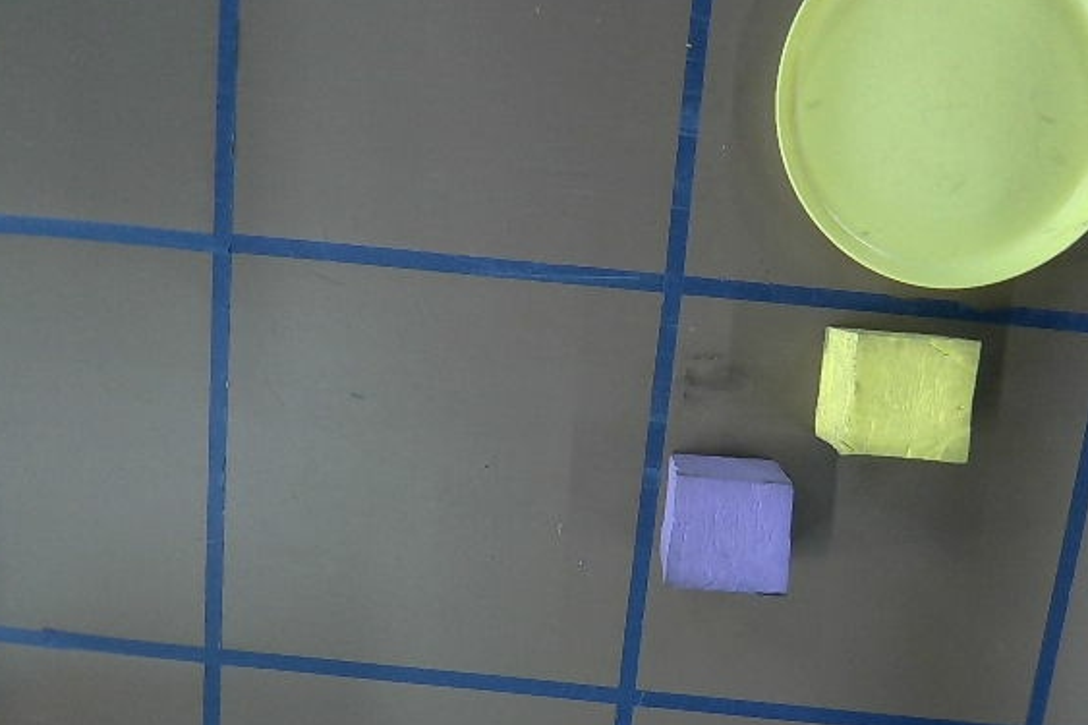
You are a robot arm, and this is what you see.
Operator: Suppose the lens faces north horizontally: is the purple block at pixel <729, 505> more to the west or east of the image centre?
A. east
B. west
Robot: A.
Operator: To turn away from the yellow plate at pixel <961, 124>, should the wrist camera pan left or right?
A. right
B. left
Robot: B.
